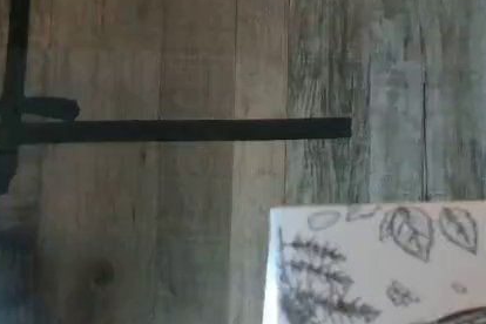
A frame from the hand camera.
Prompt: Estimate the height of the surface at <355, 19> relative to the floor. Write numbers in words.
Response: Zero centimetres

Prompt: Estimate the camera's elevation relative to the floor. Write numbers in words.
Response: Sixty-one centimetres

